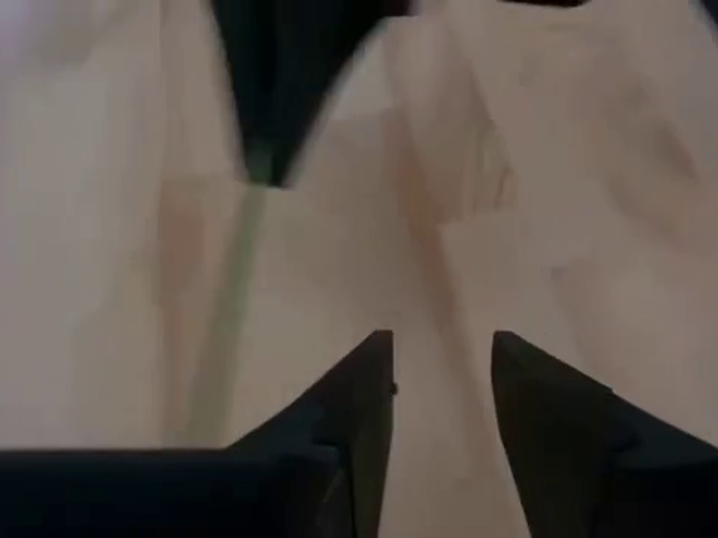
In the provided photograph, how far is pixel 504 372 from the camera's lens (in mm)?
91

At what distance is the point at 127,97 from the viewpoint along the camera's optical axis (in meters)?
0.301

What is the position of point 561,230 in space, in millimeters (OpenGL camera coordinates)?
(99, 19, -229)

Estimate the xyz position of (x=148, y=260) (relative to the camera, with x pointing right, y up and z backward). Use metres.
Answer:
(-0.105, 0.004, -0.253)

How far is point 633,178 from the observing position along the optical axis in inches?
9.23

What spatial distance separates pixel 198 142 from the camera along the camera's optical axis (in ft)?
0.920

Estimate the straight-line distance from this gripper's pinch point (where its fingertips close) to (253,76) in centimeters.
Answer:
9.5

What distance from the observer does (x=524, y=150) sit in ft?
0.821

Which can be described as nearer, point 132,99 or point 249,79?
point 249,79

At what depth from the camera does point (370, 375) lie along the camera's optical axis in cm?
8.1

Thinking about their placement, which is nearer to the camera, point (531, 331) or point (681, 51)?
point (531, 331)

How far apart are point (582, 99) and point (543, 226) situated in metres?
0.085

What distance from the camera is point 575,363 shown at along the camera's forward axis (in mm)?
202

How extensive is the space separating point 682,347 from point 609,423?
175 mm

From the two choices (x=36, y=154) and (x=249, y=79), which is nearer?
(x=249, y=79)

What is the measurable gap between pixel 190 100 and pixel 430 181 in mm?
152

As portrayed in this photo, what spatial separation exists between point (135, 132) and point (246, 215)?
92 millimetres

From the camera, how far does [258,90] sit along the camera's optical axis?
14.1 cm

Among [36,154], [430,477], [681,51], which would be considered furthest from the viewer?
[36,154]

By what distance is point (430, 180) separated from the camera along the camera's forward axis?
0.250 metres

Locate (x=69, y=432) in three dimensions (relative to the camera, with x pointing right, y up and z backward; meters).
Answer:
(-0.126, -0.072, -0.223)

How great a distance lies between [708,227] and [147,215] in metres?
0.283

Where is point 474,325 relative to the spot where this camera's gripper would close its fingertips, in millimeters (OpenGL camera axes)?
(32, -5, -108)

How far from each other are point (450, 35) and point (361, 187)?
4.68 inches

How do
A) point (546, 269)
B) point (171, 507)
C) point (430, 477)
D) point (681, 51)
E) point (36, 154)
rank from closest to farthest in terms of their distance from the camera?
point (171, 507)
point (430, 477)
point (546, 269)
point (681, 51)
point (36, 154)

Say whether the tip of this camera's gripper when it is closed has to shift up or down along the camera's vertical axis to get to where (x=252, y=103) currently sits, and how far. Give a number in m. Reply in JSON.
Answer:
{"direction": "up", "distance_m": 0.067}

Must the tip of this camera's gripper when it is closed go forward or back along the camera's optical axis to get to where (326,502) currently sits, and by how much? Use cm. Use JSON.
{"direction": "back", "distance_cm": 5.9}
